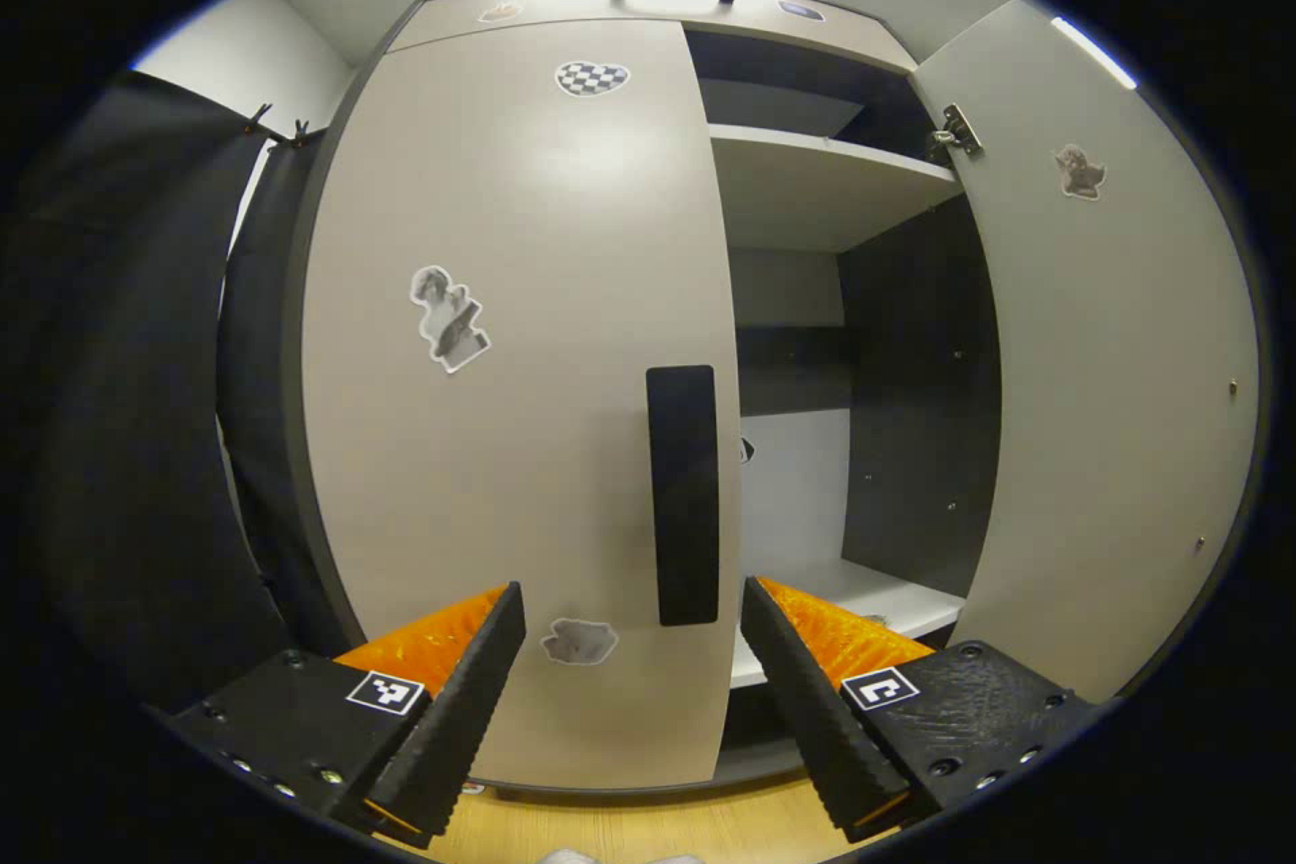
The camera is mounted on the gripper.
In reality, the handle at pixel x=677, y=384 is 0.029 m wide.
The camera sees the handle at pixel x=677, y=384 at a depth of 0.180 m.
